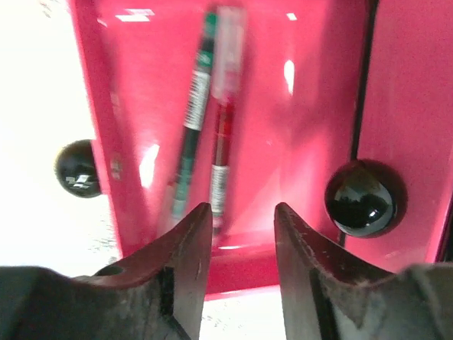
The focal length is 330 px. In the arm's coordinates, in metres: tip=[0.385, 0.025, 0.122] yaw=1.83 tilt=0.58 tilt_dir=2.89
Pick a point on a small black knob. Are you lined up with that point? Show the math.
Small black knob: at (359, 199)
Spot straight below the gripper: (218, 172)
Gap right in the image ≈ 0.034 m
Gap up in the image ≈ 0.016 m, after correcting for the viewing angle (in raw pixels, the point is below the landing spot)
Image right, in the arm's axes = (cos(yaw), sin(yaw)) = (cos(1.83), sin(1.83)) = (-0.256, 0.967)
Image up, in the arm's axes = (-sin(yaw), cos(yaw)) = (-0.967, -0.256)
Move = gap right * image right + gap up * image up = 0.034 * (-0.256, 0.967) + 0.016 * (-0.967, -0.256) = (-0.024, 0.029) m
Target = tip + move = (0.385, 0.025) + (-0.024, 0.029) = (0.361, 0.054) m
Length of the move = sqrt((-0.024)^2 + 0.029^2) = 0.038 m
Lined up (within 0.02 m)? 0.038 >= 0.02, so no
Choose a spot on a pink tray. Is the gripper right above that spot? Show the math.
Pink tray: at (438, 15)
Spot straight below the gripper: (218, 172)
Gap right in the image ≈ 0.055 m
Gap up in the image ≈ 0.078 m
Image right, in the arm's axes = (cos(yaw), sin(yaw)) = (cos(1.83), sin(1.83)) = (-0.256, 0.967)
Image up, in the arm's axes = (-sin(yaw), cos(yaw)) = (-0.967, -0.256)
Move = gap right * image right + gap up * image up = 0.055 * (-0.256, 0.967) + 0.078 * (-0.967, -0.256) = (-0.090, 0.033) m
Target = tip + move = (0.385, 0.025) + (-0.090, 0.033) = (0.295, 0.058) m
Length of the move = sqrt((-0.090)^2 + 0.033^2) = 0.096 m
Lined up (within 0.02 m)? 0.096 >= 0.02, so no
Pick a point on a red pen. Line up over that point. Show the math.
Red pen: at (228, 45)
Spot straight below the gripper: (218, 172)
Gap right in the image ≈ 0.007 m
Gap up in the image ≈ 0.069 m
Image right, in the arm's axes = (cos(yaw), sin(yaw)) = (cos(1.83), sin(1.83)) = (-0.256, 0.967)
Image up, in the arm's axes = (-sin(yaw), cos(yaw)) = (-0.967, -0.256)
Move = gap right * image right + gap up * image up = 0.007 * (-0.256, 0.967) + 0.069 * (-0.967, -0.256) = (-0.069, -0.011) m
Target = tip + move = (0.385, 0.025) + (-0.069, -0.011) = (0.316, 0.014) m
Length of the move = sqrt((-0.069)^2 + (-0.011)^2) = 0.070 m
Lined up before the move (within 0.02 m)? 0.070 >= 0.02, so no
